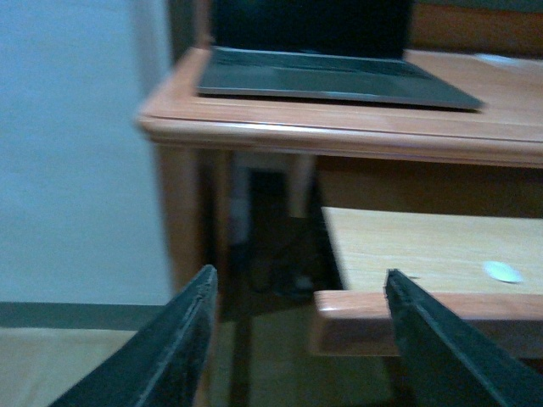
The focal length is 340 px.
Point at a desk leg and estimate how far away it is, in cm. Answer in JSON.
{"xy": [176, 163], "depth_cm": 30.9}
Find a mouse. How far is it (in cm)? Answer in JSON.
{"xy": [498, 270], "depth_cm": 27.1}
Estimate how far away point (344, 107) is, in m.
0.330
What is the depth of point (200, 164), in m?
0.337
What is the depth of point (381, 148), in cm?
28.9
